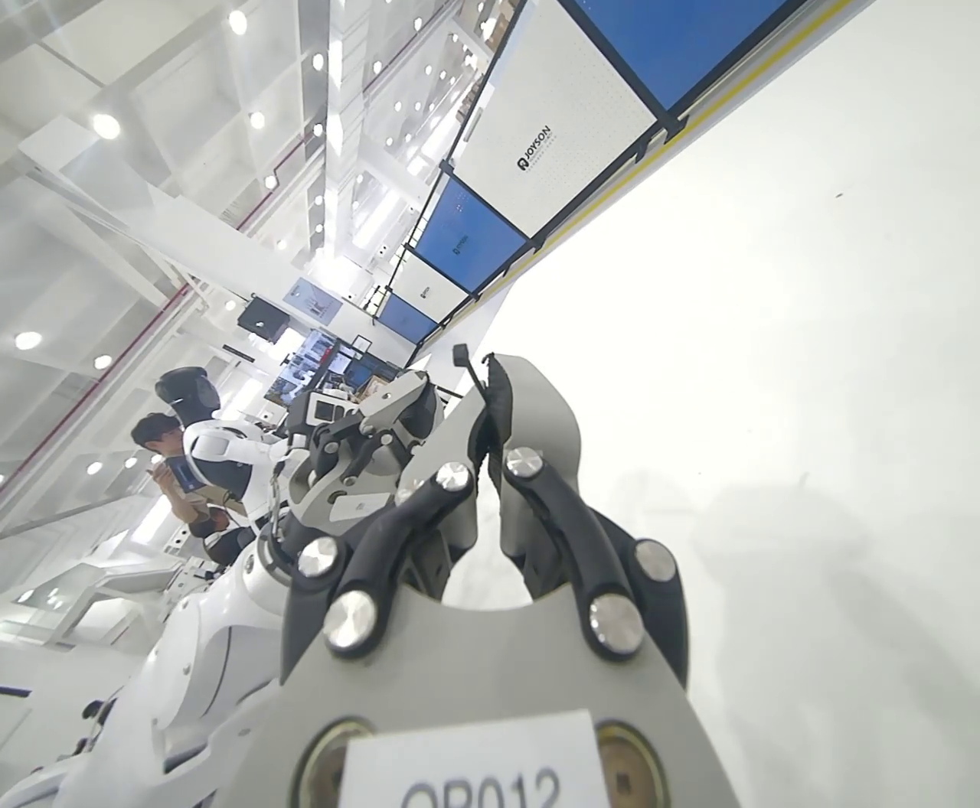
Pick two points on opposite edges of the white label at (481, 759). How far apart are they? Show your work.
Actual span ≈ 3.3 cm
Edges: (345, 759), (599, 759)
Span in the image = 599 − 345 = 254 px
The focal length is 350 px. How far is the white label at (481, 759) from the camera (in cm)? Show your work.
Depth = focal length × actual span / span in the image = 350 × 3.3 / 254 = 4.5 cm
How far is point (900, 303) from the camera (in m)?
0.152
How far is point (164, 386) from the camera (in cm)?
143.5
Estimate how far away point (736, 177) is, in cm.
29.7
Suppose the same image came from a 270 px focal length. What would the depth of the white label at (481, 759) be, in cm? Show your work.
Depth = focal length × actual span / span in the image = 270 × 3.3 / 254 = 3.5 cm
